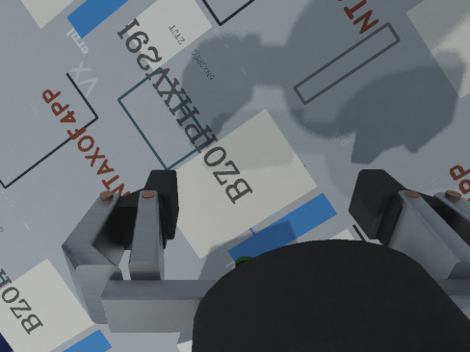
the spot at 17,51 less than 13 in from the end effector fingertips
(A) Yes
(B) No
A
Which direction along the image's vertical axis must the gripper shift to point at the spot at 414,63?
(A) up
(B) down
A
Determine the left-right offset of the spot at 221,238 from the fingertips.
left: 0.7 in
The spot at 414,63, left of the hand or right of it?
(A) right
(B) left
A
